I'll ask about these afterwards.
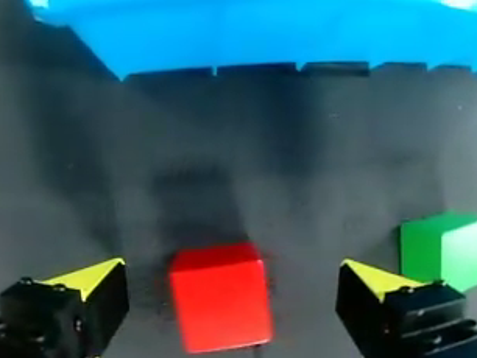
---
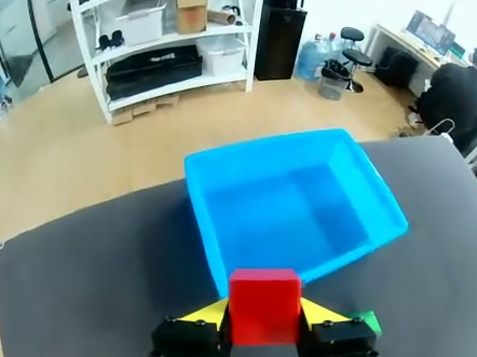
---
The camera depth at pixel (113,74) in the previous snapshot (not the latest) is 12 centimeters.
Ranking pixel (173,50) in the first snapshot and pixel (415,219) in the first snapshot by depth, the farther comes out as pixel (415,219) in the first snapshot.
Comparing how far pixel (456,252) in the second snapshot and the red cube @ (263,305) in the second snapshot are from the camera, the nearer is the red cube @ (263,305) in the second snapshot.
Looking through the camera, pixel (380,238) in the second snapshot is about 20 centimeters away.
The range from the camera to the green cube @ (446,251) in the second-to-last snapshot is 10 centimeters.
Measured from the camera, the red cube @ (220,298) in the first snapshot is 10 centimeters away.
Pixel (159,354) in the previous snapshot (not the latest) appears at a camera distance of 12 centimeters.
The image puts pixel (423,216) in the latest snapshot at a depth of 30 centimeters.
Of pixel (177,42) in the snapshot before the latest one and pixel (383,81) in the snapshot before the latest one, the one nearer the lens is pixel (177,42) in the snapshot before the latest one.
